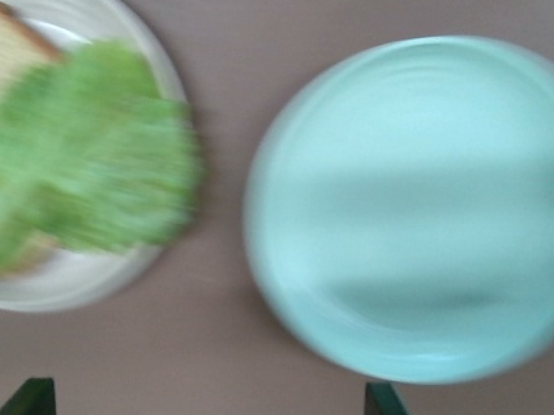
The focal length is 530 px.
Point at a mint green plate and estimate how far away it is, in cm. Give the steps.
Pixel: (435, 206)
Edges: (435, 37), (435, 382)
Span in pixels = 382 - 37 = 345 px
Physical span: about 20.1 cm
Distance = focal length * physical span / span in pixels = 530 * 20.1 / 345 = 30.9 cm
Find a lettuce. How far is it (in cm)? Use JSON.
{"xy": [93, 165], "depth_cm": 28.7}
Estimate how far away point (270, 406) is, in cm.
35.2
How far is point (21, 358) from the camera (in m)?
0.353
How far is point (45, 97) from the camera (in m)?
0.278
